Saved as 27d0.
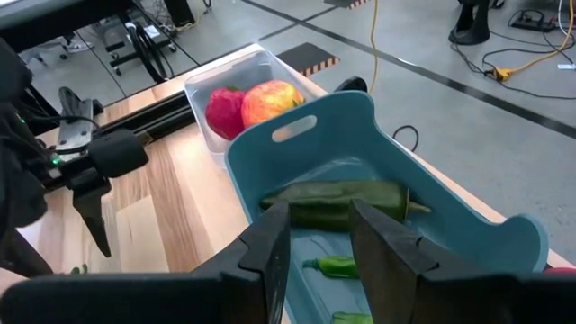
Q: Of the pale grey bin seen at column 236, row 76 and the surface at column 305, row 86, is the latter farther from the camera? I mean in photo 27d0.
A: no
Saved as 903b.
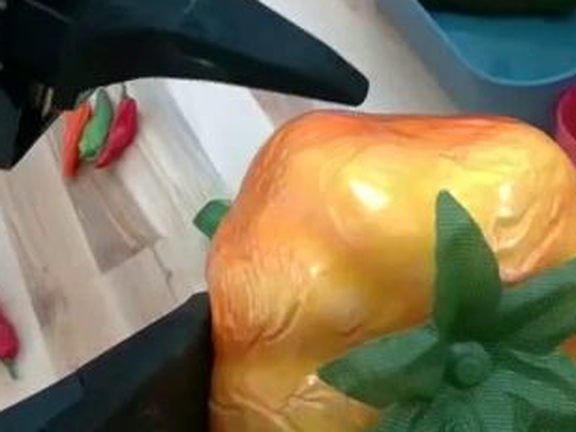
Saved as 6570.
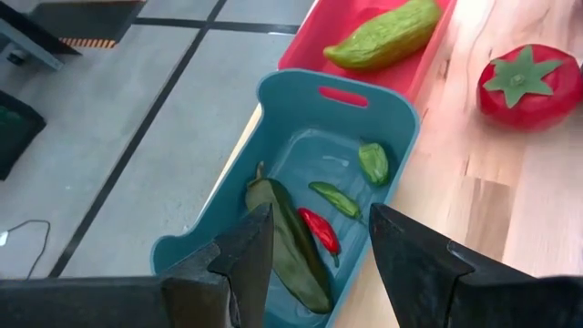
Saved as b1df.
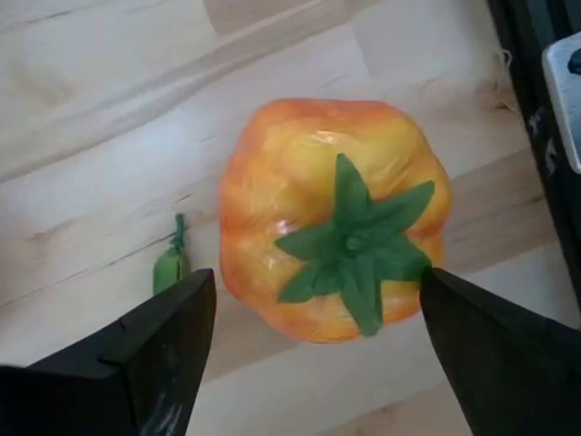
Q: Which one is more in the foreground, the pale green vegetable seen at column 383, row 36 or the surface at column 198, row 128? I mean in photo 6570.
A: pale green vegetable seen at column 383, row 36
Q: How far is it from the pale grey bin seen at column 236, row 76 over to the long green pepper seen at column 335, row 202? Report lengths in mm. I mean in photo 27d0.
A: 259
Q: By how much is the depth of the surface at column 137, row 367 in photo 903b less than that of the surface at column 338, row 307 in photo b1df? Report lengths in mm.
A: 29
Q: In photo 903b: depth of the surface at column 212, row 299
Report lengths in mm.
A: 96
